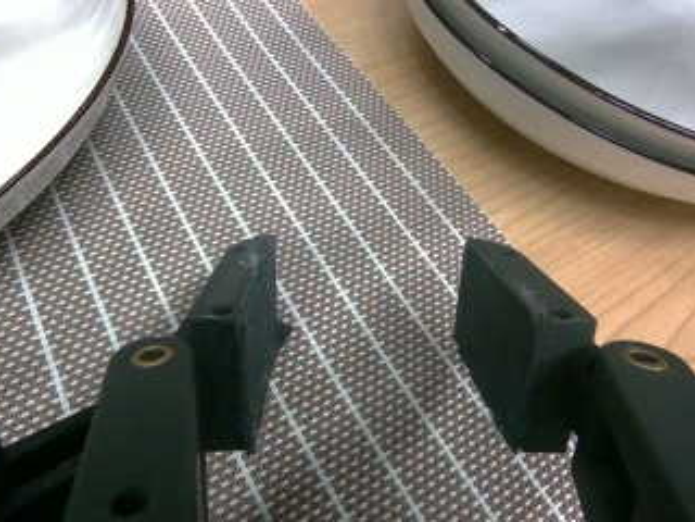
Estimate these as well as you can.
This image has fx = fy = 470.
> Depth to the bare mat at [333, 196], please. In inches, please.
5.1
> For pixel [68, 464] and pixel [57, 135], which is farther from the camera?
pixel [57, 135]
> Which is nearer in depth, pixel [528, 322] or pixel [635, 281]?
pixel [528, 322]
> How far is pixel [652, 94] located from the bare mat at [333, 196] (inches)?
4.7
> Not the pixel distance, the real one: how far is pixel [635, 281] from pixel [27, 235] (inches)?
6.3
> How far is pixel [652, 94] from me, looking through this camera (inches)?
6.5
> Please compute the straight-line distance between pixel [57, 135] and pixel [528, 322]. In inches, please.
3.5
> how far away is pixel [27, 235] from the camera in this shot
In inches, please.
4.3
